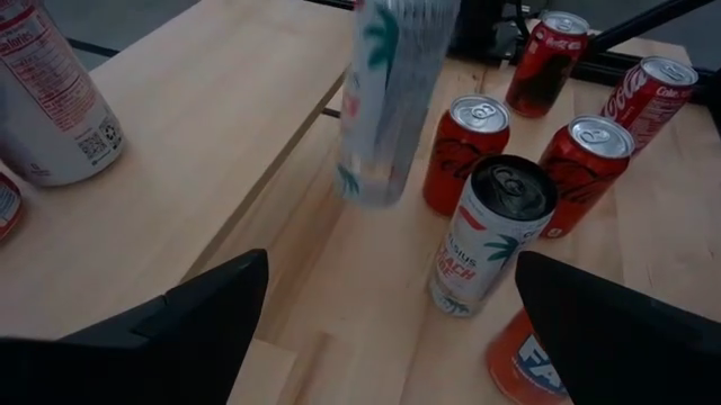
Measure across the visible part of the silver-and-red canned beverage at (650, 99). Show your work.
True size ≈ 6.8 cm
Endpoints: (624, 76), (671, 119)
Size in pixels = sqrt((671 - 624)^2 + (119 - 76)^2) = 64 px
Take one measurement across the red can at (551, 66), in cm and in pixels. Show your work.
True size ≈ 6.3 cm
Endpoints: (525, 51), (568, 76)
Size in pixels = sqrt((568 - 525)^2 + (76 - 51)^2) = 50 px
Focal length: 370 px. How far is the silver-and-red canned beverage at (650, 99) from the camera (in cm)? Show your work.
Distance from the camera = focal length * true size / size in pixels = 370 * 6.8 / 64 = 39.3 cm
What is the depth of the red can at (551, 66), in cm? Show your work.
Distance from the camera = focal length * true size / size in pixels = 370 * 6.3 / 50 = 46.6 cm
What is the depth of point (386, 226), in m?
0.396
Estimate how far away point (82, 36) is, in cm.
189.9
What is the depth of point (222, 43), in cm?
33.7
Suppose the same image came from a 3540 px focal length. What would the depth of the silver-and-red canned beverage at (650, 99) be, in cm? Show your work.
Distance from the camera = focal length * true size / size in pixels = 3540 * 6.8 / 64 = 376.1 cm
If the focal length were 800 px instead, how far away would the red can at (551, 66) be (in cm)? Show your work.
Distance from the camera = focal length * true size / size in pixels = 800 * 6.3 / 50 = 100.8 cm
